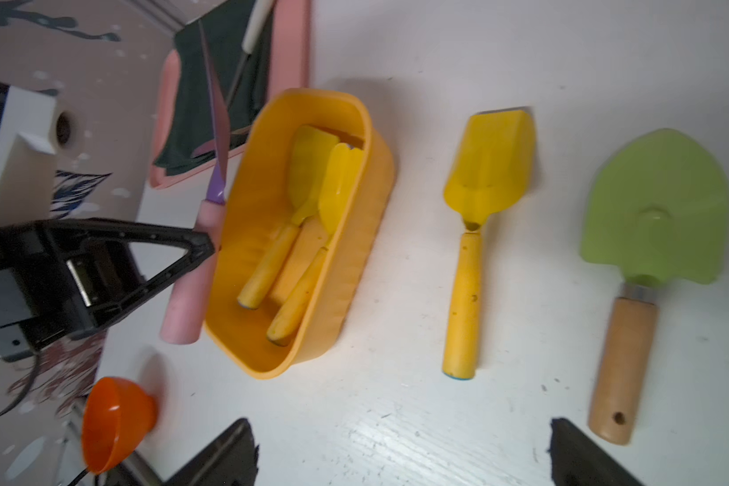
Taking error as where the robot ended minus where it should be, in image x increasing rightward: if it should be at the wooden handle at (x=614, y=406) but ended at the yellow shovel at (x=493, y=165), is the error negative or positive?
negative

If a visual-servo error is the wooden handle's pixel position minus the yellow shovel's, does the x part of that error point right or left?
right

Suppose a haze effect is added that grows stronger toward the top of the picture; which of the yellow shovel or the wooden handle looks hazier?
the yellow shovel

